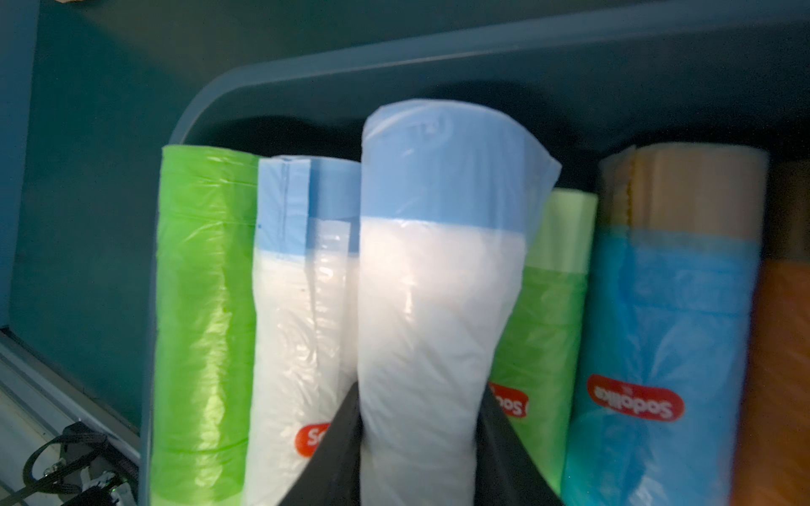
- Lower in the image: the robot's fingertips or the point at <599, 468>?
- the point at <599, 468>
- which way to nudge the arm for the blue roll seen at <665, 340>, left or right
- right
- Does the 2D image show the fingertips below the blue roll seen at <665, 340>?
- yes
